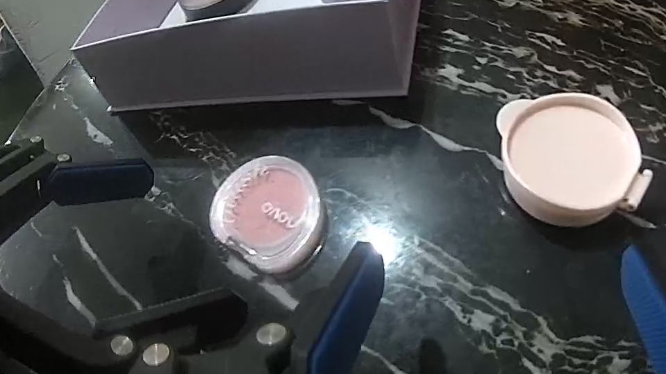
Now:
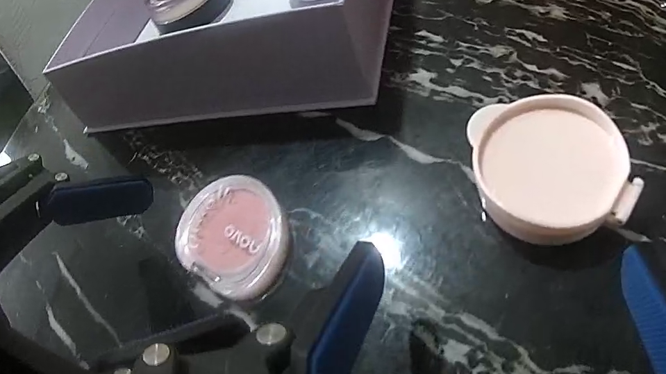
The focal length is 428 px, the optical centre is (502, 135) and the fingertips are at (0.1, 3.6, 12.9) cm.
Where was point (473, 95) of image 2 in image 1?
[498, 91]
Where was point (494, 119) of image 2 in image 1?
[520, 113]
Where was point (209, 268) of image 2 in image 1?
[244, 242]
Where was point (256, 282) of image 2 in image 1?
[294, 255]
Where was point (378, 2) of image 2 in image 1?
[408, 1]
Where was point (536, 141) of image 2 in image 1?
[557, 134]
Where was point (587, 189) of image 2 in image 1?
[602, 179]
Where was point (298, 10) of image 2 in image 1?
[331, 4]
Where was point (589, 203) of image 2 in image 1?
[604, 191]
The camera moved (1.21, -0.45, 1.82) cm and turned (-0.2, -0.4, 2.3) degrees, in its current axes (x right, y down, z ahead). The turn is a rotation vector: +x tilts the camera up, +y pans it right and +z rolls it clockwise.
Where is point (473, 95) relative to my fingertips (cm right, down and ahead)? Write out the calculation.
Match in image 1: (498, 91)
Lens distortion: small
With the camera's turn undone = (498, 91) rotated by (0.2, 0.4, -2.3) degrees = (499, 90)
Shift in x = 499 − 473 = 26 px
Pixels from centre = 499 − 502 = -3 px
Depth = (focal length × move right − pixels from centre × move ahead) ÷ shift = (428 × 1.21 − (-3) × 1.82) ÷ 26 = (517.88 − (-5.46)) ÷ 26 = 523.34 ÷ 26 = 20.1 cm
Right of the camera = (x − centre x) × depth ÷ focal length = (473 − 502) × 20.1 ÷ 428 = -1.4 cm
Down from the camera = (y − centre y) × depth ÷ focal length = (95 − 135) × 20.1 ÷ 428 = -1.9 cm
From the fingertips = (right, down, depth) − fingertips = (-1.4, -1.9, 20.1) − (0.1, 3.6, 12.9) = (-1.5, -5.5, 7.2) cm
Would closing now pinch that exact spot? no
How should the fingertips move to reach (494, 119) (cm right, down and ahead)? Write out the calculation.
Match in image 1: (520, 113)
Lens distortion: small
With the camera's turn undone = (520, 113) rotated by (0.2, 0.4, -2.3) degrees = (522, 111)
Shift in x = 522 − 494 = 28 px
Pixels from centre = 522 − 502 = 20 px
Depth = (focal length × move right − pixels from centre × move ahead) ÷ shift = (428 × 1.21 − 20 × 1.82) ÷ 28 = (517.88 − 36.4) ÷ 28 = 481.48 ÷ 28 = 17.2 cm
Right of the camera = (x − centre x) × depth ÷ focal length = (494 − 502) × 17.2 ÷ 428 = -0.3 cm
Down from the camera = (y − centre y) × depth ÷ focal length = (119 − 135) × 17.2 ÷ 428 = -0.6 cm
From the fingertips = (right, down, depth) − fingertips = (-0.3, -0.6, 17.2) − (0.1, 3.6, 12.9) = (-0.4, -4.2, 4.3) cm
Would closing now pinch that exact spot? no
